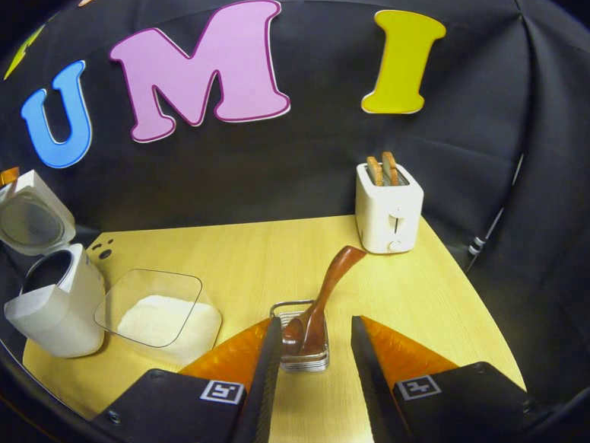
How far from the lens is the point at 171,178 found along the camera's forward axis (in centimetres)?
55.7

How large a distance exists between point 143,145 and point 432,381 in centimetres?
63.3

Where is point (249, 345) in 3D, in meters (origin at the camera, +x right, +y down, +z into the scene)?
(-0.024, 0.073, 0.111)

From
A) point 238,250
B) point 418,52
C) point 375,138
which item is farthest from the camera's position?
point 238,250

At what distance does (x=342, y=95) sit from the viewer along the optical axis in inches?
17.22

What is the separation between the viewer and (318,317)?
0.299 metres

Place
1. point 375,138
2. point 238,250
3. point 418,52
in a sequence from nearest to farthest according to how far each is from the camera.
1. point 418,52
2. point 375,138
3. point 238,250

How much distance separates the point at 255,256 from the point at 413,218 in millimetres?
373

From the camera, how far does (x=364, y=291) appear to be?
440 millimetres

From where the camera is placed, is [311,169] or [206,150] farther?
[311,169]

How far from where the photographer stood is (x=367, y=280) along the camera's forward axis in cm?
46.4

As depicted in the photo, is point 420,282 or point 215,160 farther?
point 215,160

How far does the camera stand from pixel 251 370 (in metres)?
0.088

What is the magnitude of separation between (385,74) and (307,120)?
0.686 ft

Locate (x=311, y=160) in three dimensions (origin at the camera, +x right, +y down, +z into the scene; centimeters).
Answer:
(3.8, -16.2, 56.1)

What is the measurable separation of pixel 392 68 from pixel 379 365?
55.5 centimetres

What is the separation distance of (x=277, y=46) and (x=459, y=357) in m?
0.695

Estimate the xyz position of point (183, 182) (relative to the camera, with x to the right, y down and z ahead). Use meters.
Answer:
(-0.285, -0.112, 0.570)

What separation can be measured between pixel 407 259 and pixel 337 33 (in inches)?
22.08

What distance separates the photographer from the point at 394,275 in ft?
1.513

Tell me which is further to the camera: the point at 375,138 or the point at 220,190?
the point at 220,190

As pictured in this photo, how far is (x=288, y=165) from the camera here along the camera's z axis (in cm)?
56.5

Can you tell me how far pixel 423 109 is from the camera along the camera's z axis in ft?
1.516
